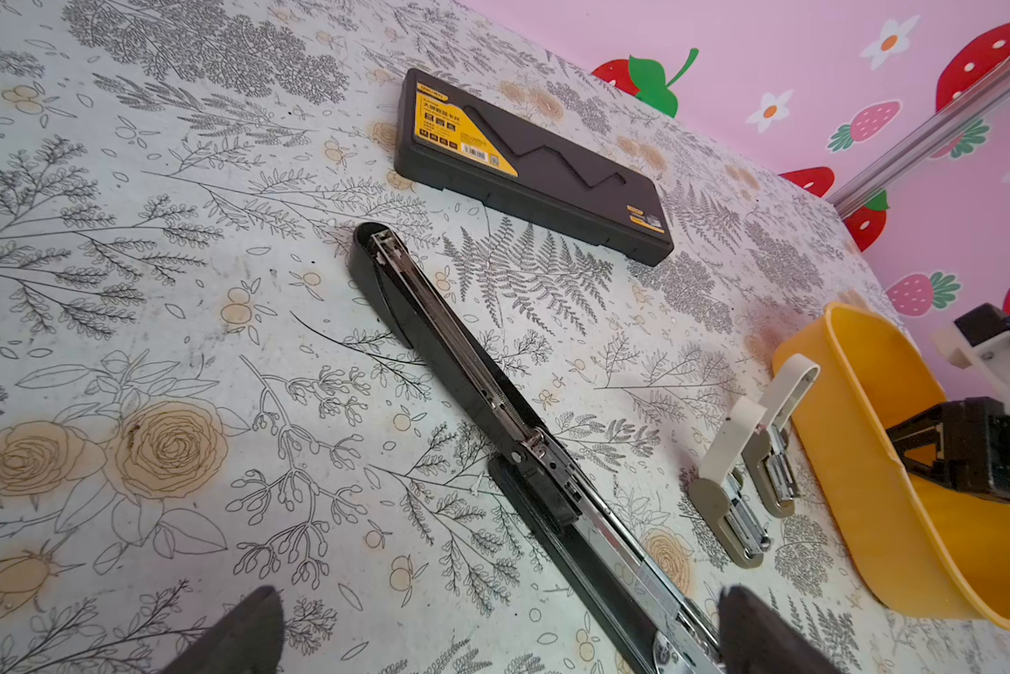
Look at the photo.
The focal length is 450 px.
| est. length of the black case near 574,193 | 9.7 inches. |
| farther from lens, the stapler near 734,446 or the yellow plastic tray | The yellow plastic tray. |
